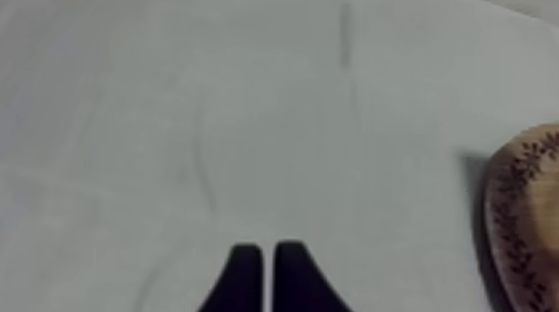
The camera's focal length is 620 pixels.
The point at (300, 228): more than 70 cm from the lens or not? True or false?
False

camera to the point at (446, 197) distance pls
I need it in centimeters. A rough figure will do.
It's 42 cm away.

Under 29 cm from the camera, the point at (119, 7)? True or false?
False

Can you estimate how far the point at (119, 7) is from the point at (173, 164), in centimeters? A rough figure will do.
Around 17 cm, point to point.

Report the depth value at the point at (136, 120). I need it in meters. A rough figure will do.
It's 0.40 m away.

